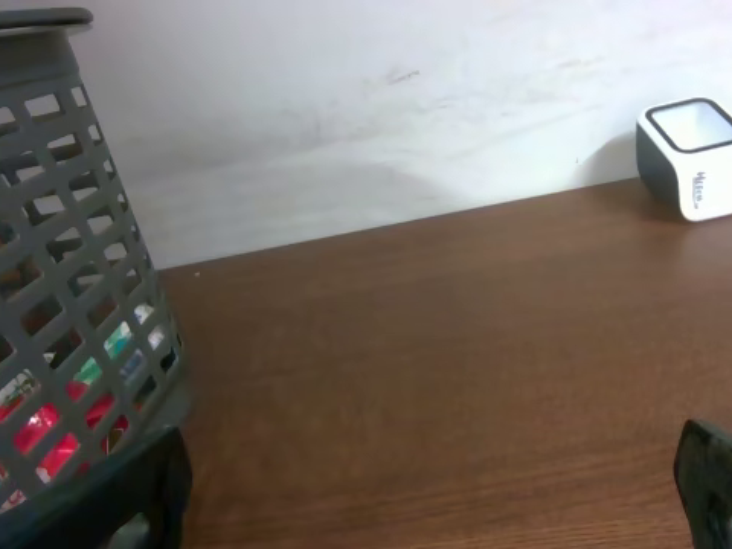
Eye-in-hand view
From the fingertips, how far forward (along the gripper axis) is the red packets at pixel (58, 453)? (in cm) Round it. About 13 centimetres
Alignment to the red packets at pixel (58, 453), two components please: lateral and vertical. (in cm) Round it. 21 centimetres left, 14 centimetres down
